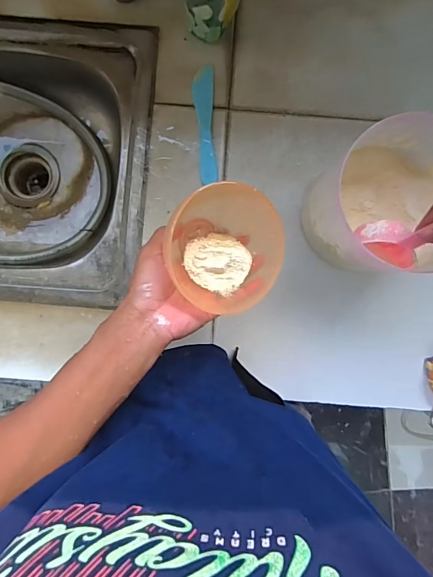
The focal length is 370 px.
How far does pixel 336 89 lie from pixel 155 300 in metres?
0.410

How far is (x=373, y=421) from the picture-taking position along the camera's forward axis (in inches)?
54.28

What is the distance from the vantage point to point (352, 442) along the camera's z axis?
4.541 ft

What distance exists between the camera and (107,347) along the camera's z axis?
33.4 cm

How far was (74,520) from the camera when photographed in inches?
9.59

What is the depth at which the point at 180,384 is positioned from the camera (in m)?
0.424

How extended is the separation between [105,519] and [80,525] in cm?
1.6

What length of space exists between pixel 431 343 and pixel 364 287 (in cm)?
12.1

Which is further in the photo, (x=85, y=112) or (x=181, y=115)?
(x=85, y=112)

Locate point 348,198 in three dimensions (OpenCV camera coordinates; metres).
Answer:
(0.173, -0.119, 0.495)

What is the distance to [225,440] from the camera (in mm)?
343

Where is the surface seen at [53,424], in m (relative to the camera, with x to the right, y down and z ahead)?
(-0.137, 0.113, 0.317)

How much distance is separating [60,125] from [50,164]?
0.071 metres

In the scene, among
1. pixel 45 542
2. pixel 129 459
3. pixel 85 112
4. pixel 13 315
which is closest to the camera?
pixel 45 542

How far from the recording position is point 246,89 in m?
0.516

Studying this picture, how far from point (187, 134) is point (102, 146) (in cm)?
18.6

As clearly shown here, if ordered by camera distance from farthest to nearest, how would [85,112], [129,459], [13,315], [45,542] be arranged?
[85,112], [13,315], [129,459], [45,542]

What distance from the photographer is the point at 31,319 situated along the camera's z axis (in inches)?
19.60

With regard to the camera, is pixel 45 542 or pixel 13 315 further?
pixel 13 315

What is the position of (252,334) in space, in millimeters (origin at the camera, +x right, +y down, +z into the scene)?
(49, 63, 532)

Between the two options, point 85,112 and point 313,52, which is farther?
point 85,112

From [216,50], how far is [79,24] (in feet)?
0.665

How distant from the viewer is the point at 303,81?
1.703 ft
